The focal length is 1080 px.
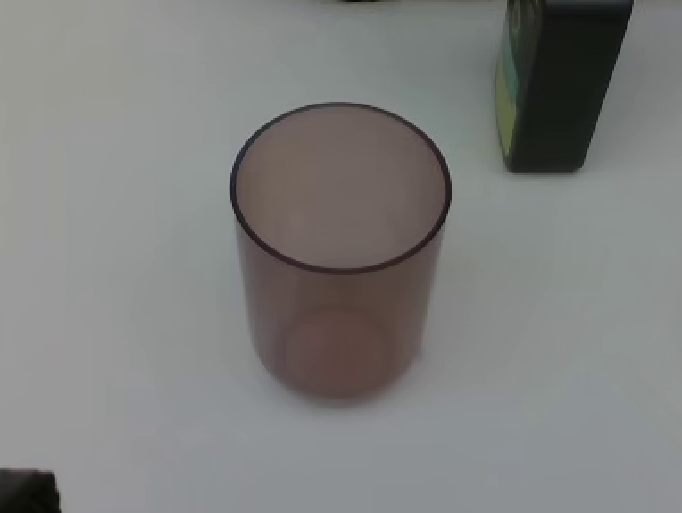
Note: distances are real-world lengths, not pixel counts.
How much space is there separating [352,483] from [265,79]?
0.23 m

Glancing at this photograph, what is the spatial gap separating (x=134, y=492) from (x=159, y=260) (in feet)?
0.36

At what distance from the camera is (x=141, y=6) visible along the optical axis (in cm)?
57.5

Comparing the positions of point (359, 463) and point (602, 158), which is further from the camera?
point (602, 158)

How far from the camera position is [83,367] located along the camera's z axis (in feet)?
1.44

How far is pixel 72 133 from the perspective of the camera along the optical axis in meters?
0.52

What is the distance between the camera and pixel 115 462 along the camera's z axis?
1.348 ft

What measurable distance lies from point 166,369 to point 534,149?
189mm

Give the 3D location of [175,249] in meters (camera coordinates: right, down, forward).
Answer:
(-0.072, -0.003, 0.476)

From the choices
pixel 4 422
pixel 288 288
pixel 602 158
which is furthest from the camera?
pixel 602 158

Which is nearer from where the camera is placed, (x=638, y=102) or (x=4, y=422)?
(x=4, y=422)

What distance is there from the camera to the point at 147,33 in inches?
22.14

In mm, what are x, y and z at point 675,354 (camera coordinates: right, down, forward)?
(137, 40, 441)

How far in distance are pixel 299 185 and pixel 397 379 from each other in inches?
3.65

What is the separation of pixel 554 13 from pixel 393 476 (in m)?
0.19

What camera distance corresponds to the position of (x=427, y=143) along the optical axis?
37.2cm

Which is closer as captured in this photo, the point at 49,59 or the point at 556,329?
the point at 556,329

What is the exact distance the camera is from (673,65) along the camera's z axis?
21.82 inches

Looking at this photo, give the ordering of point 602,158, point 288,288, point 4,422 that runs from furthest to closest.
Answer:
point 602,158, point 4,422, point 288,288

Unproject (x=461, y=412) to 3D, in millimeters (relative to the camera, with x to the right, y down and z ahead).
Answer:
(47, 61, 425)

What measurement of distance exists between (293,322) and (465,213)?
0.14m

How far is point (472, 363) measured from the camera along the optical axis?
0.44m

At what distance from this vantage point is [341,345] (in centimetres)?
38.9
